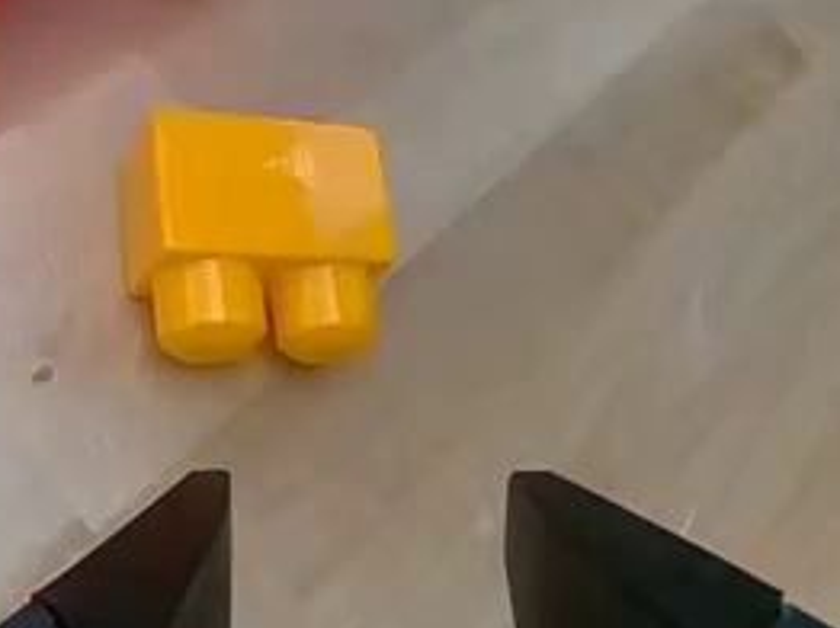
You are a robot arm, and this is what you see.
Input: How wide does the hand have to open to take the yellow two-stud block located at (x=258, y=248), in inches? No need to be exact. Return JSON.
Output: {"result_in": 3}
